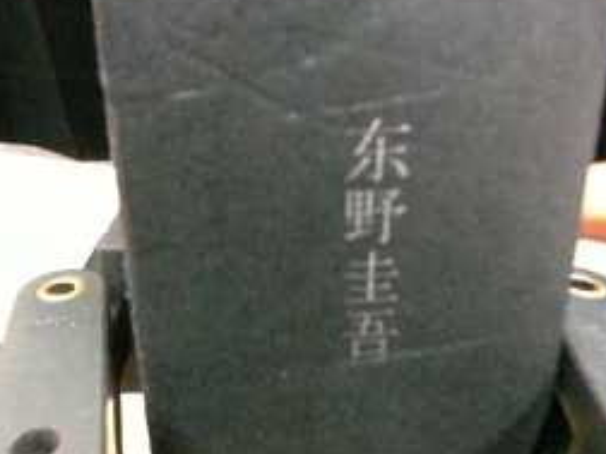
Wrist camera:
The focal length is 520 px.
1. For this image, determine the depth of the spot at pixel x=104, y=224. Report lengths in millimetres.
480 mm.
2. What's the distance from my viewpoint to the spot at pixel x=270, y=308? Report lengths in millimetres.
60 mm.
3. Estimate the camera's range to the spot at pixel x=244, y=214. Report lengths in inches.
2.2 in.
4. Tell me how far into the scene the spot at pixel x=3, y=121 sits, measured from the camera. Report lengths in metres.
1.369 m.
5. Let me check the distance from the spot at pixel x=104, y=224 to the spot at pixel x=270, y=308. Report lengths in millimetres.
459 mm.
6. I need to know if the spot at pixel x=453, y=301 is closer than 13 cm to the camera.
Yes.
